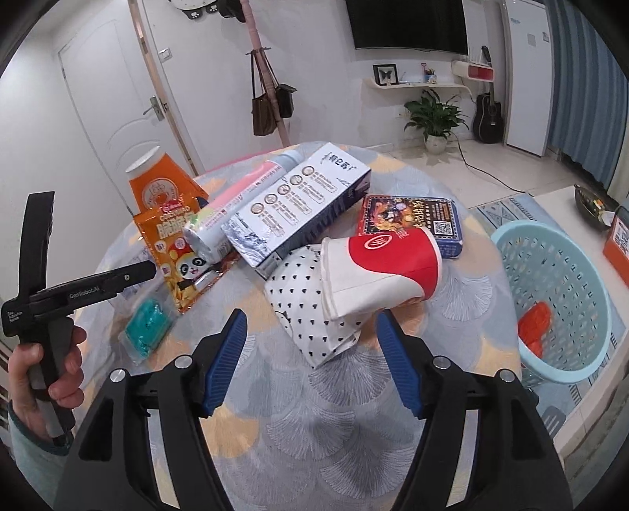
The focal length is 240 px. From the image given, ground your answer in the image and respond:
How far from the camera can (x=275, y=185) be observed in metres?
0.210

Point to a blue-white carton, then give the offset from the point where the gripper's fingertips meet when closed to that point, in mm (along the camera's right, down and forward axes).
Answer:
(307, 197), offset (-7, -86, 72)

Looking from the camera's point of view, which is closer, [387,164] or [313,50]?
[387,164]

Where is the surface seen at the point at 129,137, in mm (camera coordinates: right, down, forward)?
(-1378, -878, 1252)

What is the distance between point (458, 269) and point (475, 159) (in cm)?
204.4

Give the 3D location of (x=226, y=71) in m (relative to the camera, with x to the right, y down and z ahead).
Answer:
(-0.585, -1.225, 1.191)

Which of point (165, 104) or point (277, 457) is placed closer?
point (277, 457)

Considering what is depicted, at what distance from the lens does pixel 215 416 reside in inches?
5.55

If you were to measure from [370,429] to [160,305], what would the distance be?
20.9 centimetres

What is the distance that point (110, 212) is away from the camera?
1.460m

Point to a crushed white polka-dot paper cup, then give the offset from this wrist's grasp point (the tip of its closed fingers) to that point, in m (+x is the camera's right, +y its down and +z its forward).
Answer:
(311, 315), offset (-0.003, 0.005, 0.035)

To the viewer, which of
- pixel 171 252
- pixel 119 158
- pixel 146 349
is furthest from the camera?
pixel 119 158

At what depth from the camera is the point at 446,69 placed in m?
1.362

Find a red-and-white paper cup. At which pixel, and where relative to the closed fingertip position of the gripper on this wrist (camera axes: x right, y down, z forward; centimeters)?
(381,267), offset (3.9, -2.9, 1.0)

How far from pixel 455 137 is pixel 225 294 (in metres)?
2.344

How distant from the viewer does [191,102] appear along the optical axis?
1274 mm

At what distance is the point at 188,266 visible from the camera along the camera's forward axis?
22.8 cm

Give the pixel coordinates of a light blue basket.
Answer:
[550, 362]

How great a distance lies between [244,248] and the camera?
186mm

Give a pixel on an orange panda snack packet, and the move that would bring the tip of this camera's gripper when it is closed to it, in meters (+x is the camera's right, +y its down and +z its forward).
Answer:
[181,256], offset (-0.140, -0.036, 0.097)

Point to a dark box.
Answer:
[413,220]

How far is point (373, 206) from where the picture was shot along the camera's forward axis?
219 mm

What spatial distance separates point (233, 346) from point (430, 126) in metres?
1.989
